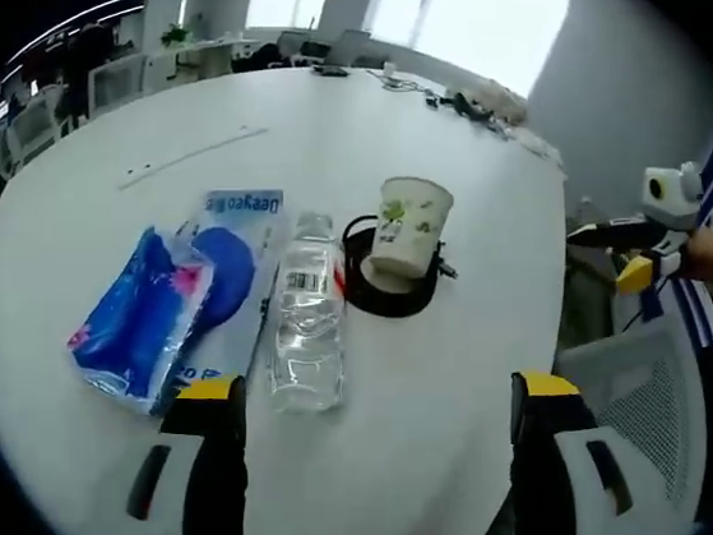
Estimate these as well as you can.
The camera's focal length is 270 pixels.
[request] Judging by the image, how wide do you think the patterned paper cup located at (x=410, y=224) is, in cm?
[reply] Just about 5.9 centimeters.
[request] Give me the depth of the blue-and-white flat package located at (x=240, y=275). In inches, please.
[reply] Estimated at 8.4 inches.
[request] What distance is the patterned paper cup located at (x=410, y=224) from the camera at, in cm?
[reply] 23.2 centimeters or so.
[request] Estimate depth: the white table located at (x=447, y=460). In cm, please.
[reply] About 16.1 centimeters.
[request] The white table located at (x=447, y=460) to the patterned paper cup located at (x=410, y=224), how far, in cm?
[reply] That's roughly 20.0 centimeters.
